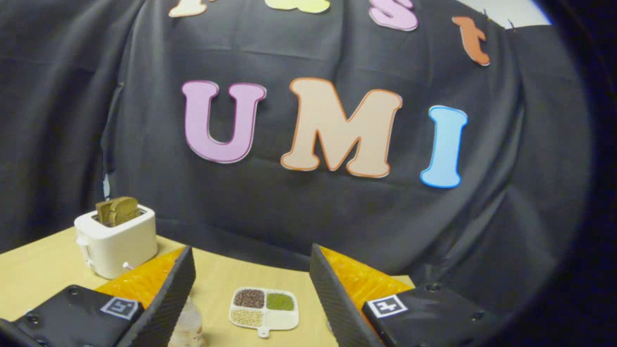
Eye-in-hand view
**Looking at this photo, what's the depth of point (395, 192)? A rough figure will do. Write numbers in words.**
Sixty-eight centimetres.

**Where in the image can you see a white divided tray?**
(264, 309)

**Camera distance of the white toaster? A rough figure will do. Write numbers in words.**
Thirty-five centimetres.

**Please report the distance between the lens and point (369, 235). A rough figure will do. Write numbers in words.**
Seventy-two centimetres.

